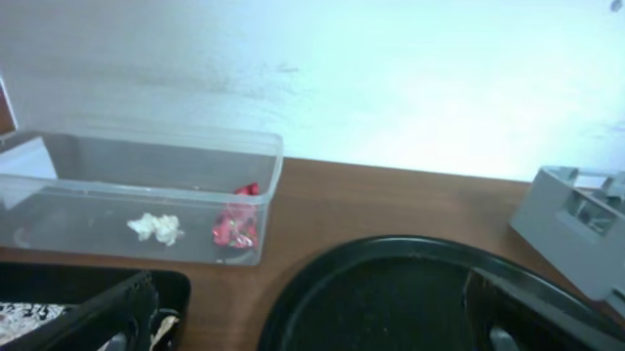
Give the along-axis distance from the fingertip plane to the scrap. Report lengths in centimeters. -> approximately 19.2 centimeters
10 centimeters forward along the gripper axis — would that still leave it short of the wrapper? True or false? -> true
